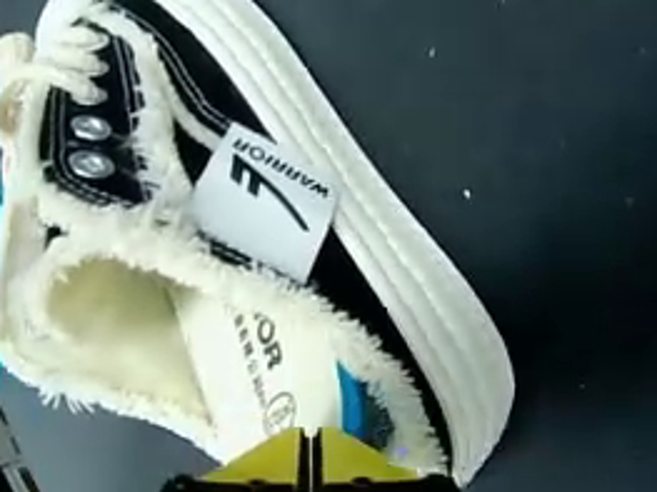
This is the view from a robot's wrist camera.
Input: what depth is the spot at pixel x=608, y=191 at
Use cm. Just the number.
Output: 12.3
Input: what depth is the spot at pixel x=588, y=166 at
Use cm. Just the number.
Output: 12.5
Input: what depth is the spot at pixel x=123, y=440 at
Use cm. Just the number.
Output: 33.0
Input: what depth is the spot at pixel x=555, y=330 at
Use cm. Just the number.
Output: 13.9
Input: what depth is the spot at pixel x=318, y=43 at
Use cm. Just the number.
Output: 17.2
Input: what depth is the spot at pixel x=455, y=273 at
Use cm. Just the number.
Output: 15.1
